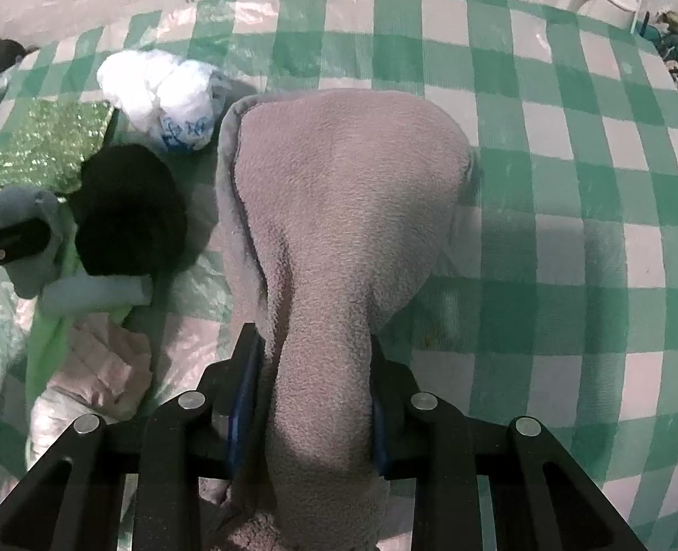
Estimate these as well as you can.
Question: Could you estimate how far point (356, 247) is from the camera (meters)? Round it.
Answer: Its depth is about 0.10 m.

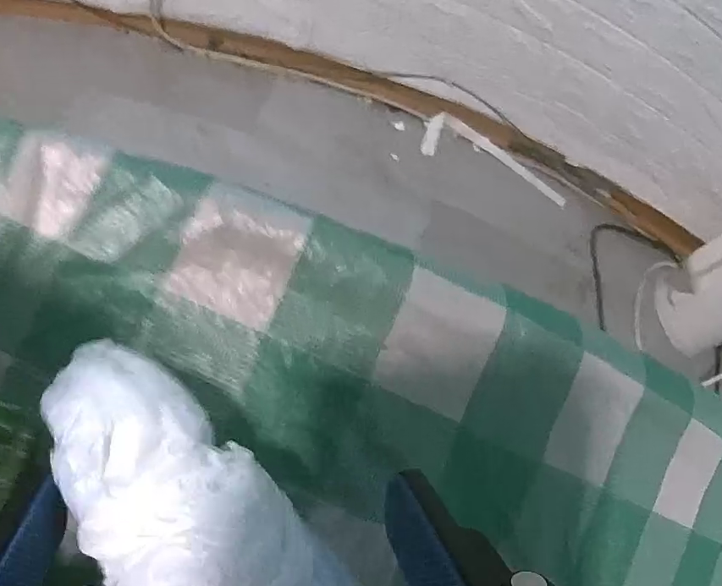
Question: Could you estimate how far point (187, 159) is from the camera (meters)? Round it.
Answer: Its depth is about 0.59 m.

